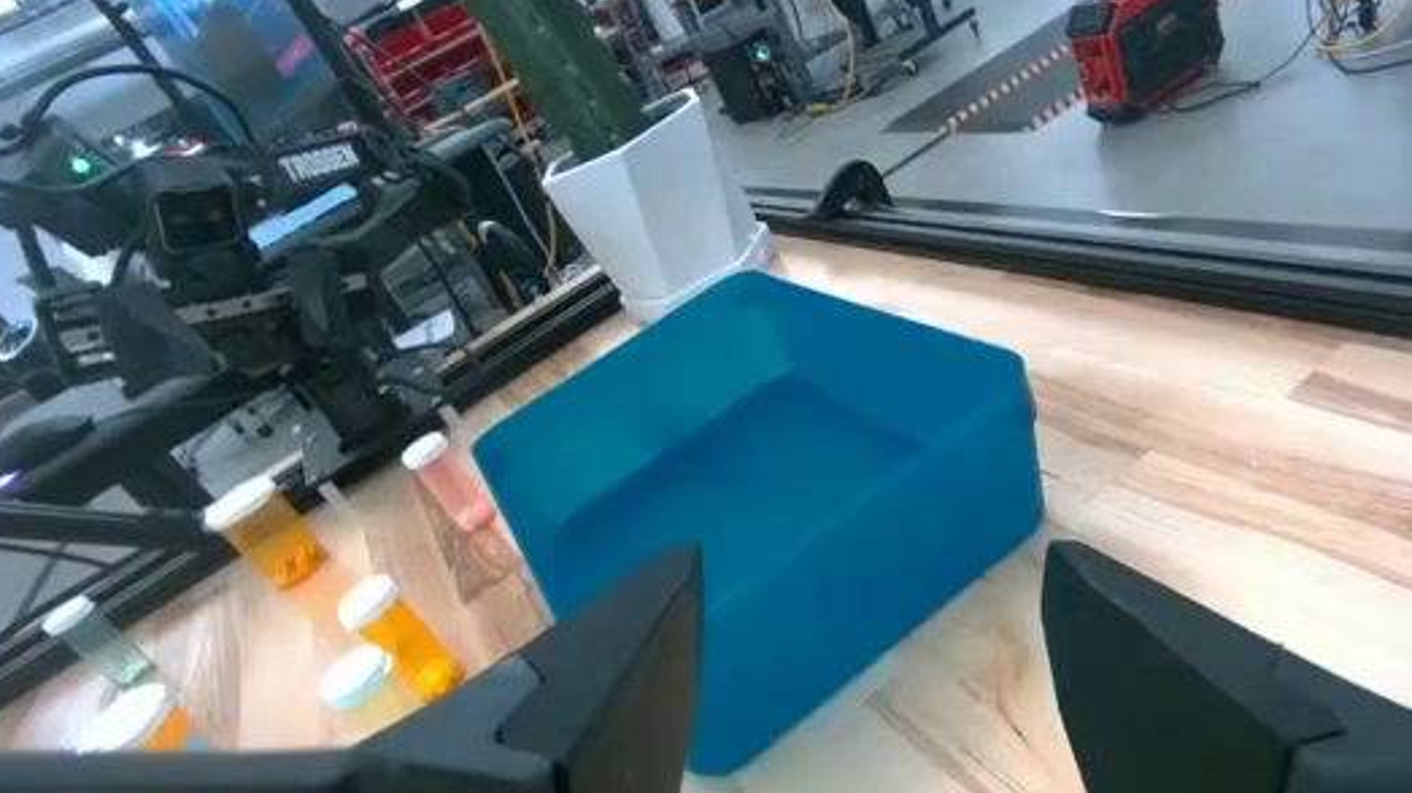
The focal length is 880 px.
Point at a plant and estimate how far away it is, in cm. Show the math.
Location: (568, 66)
Edge pixels: (502, 52), (573, 0)
Span in pixels = √((573 − 502)² + (52 − 0)²) = 88 px
Actual span ≈ 6.5 cm
Depth = focal length × actual span ÷ span in pixels = 880 × 6.5 ÷ 88 = 65.0 cm
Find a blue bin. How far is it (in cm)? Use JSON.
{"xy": [797, 430], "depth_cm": 47.5}
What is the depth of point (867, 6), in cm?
538.0
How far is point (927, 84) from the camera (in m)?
5.089
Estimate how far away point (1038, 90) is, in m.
4.255
